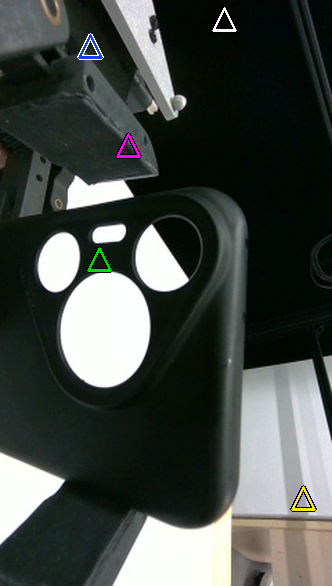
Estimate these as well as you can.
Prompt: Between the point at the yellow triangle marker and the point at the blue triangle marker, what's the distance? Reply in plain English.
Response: Just about 154.2 centimeters.

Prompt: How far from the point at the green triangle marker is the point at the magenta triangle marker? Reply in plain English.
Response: Looks like 3.0 centimeters.

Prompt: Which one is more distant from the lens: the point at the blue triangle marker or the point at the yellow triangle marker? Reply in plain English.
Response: The point at the yellow triangle marker is deeper.

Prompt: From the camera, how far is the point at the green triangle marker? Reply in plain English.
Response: It's about 7.8 centimeters away.

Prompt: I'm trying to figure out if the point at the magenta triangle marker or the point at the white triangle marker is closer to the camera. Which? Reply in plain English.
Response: Should be the point at the magenta triangle marker.

